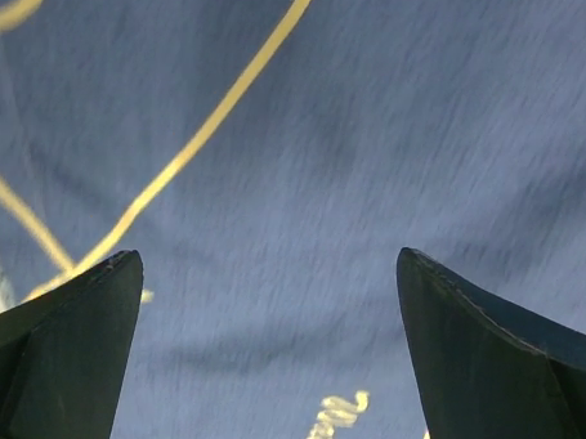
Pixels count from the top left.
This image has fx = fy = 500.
Can you measure the surface at (320, 110) to the surface at (335, 40) (inches)?

0.8 in

How far into the scene is the surface at (231, 375), counting from the camera?
[A] 17.1 in
[B] 9.4 in

B

what is distance of the surface at (16, 93) to the camera
[A] 37.2 in
[B] 5.3 in
[C] 19.5 in
[D] 10.2 in

B

Report the depth value at the surface at (475, 416).
[A] 3.7 in
[B] 1.0 in
[C] 7.3 in
[D] 1.9 in

A

What is the Euclidean distance between the surface at (16, 93) and the surface at (231, 375)?
[A] 22.8 in
[B] 6.2 in
[C] 11.9 in

B

